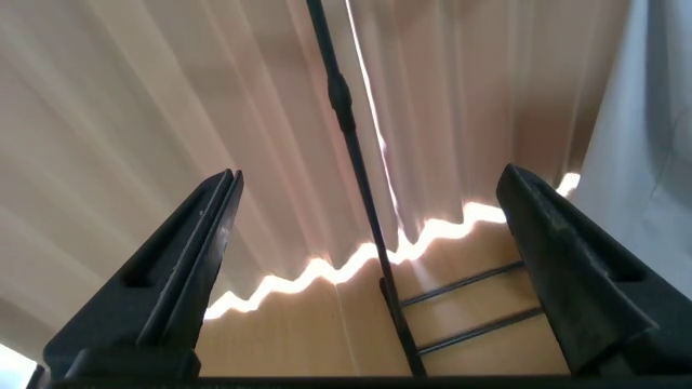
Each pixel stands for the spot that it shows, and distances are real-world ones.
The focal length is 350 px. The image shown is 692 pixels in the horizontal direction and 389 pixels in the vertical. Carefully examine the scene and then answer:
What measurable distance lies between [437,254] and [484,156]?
14.35 inches

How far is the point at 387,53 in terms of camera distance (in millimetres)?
816

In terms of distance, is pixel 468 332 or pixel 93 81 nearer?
pixel 93 81

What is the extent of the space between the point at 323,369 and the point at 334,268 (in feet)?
1.065

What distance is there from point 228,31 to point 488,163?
80.3 centimetres

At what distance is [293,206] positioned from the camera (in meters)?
1.057

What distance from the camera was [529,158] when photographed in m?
1.089

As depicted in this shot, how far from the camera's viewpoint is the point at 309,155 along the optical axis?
3.129 ft

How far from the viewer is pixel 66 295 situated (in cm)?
109.3

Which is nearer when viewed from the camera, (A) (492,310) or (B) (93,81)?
(B) (93,81)

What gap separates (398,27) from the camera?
30.93 inches

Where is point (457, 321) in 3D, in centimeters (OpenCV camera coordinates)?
(33.6, 37.1, 101.6)

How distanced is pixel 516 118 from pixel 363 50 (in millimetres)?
494

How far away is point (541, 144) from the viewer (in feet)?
3.483

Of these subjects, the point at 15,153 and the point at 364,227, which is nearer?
the point at 15,153

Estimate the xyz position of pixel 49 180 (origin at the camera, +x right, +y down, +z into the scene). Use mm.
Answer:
(-728, -32, 861)

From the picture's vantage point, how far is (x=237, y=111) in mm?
844

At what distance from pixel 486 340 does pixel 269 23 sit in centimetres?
97.5

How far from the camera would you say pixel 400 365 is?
95.4cm

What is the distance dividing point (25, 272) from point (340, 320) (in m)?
0.939

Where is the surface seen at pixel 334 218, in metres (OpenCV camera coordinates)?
(-0.025, 0.077, 1.106)
